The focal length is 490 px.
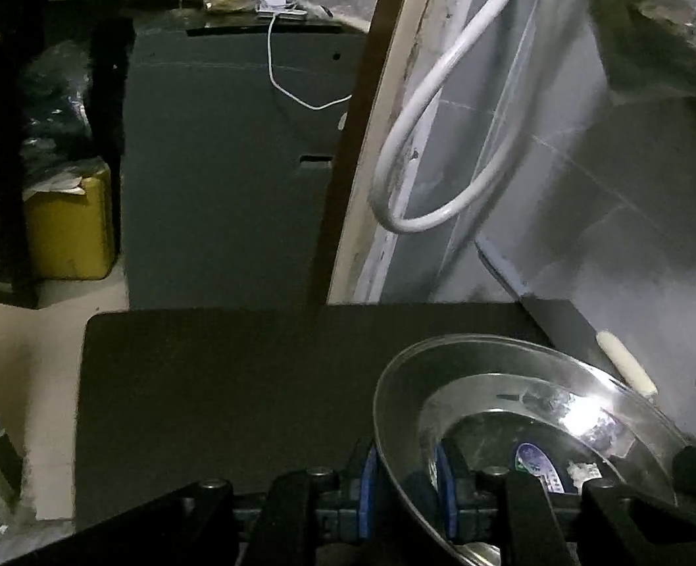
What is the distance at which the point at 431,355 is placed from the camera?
20.0 cm

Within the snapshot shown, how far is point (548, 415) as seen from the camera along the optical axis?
0.206 metres

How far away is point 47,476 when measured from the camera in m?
0.935

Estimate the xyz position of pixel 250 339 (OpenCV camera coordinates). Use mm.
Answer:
(-76, 43, 376)

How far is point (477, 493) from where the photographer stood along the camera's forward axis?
9.9cm

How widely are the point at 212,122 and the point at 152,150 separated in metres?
0.132

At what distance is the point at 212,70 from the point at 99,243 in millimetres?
817

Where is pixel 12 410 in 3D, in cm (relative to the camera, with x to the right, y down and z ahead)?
(-90.4, 30.3, 104.7)

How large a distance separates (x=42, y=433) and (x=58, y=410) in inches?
3.28

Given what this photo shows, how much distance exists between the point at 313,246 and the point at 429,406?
979 millimetres

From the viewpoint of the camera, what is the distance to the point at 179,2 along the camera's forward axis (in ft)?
4.458

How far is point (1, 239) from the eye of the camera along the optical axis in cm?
120.4

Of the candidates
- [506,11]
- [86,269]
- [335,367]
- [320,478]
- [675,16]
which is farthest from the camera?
[86,269]

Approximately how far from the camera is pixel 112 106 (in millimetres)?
1329

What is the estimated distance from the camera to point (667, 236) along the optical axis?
39.6 cm

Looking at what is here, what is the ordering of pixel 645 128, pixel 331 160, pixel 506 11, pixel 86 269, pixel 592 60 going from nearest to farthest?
pixel 645 128, pixel 592 60, pixel 506 11, pixel 331 160, pixel 86 269

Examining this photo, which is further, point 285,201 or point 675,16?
point 285,201

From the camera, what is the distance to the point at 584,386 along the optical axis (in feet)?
0.689

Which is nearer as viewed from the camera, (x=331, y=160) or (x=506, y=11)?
(x=506, y=11)

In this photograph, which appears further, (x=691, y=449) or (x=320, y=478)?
(x=691, y=449)

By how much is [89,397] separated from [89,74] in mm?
1392

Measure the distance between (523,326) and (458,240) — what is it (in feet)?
0.956

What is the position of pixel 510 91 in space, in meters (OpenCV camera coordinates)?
(0.207, -0.258, 0.590)
